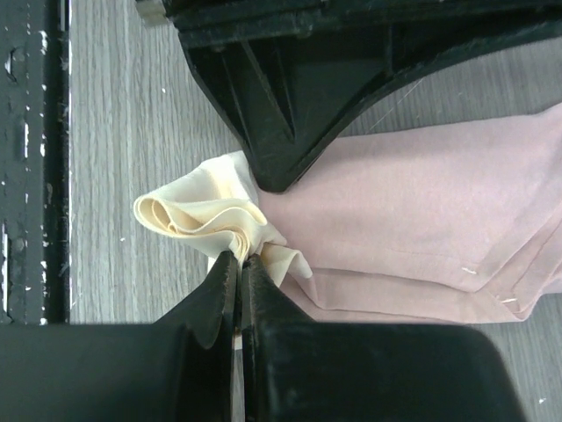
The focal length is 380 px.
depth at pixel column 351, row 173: 0.184 metres
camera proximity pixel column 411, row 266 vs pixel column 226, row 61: Pixel column 226, row 61
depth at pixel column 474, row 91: 0.206 metres
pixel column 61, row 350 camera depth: 0.031 metres
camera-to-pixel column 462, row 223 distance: 0.190 metres
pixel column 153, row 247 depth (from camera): 0.172 metres
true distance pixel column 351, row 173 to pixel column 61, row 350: 0.164 metres
